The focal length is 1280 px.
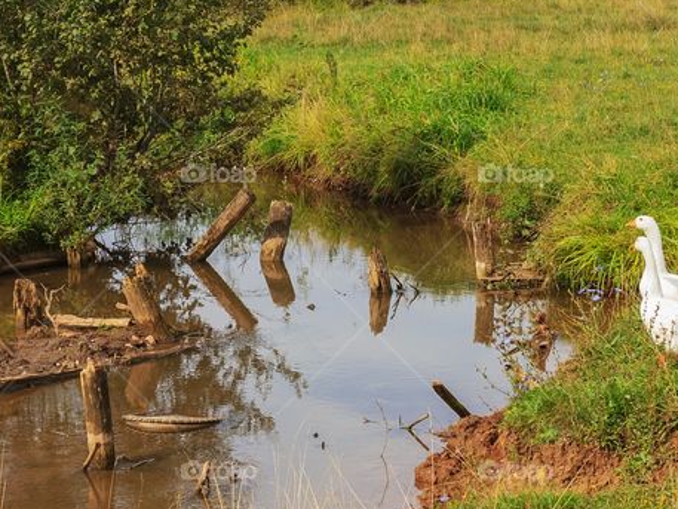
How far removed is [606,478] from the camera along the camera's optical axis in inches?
372

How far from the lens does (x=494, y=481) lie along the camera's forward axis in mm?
9875

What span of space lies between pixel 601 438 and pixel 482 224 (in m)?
7.11

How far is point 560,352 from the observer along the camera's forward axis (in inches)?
518

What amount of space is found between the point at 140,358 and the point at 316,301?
9.98 feet

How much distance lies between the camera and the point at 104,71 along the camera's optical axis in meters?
17.5

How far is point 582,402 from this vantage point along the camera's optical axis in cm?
1000

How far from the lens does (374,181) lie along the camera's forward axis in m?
19.6

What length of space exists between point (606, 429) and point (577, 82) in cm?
1221

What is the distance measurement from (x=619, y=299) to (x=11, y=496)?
22.0 ft

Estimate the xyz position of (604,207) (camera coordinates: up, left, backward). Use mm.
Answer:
(559, -3140, -14923)

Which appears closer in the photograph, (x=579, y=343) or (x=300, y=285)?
(x=579, y=343)

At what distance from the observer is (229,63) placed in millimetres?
18114

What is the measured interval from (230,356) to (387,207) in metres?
6.35

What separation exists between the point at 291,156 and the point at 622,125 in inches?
232

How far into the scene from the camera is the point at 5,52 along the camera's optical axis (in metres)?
17.2

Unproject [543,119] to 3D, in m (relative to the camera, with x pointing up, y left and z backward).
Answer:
(2.00, -3.02, -18.67)

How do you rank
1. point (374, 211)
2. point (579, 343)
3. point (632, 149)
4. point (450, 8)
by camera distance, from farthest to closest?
point (450, 8)
point (374, 211)
point (632, 149)
point (579, 343)

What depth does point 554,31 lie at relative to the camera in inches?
1073

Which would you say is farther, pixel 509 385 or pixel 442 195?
pixel 442 195

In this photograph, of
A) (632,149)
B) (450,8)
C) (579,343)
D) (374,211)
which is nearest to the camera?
(579,343)

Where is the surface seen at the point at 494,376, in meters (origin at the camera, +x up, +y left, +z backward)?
(-1.24, -1.58, -12.99)

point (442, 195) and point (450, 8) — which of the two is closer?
point (442, 195)
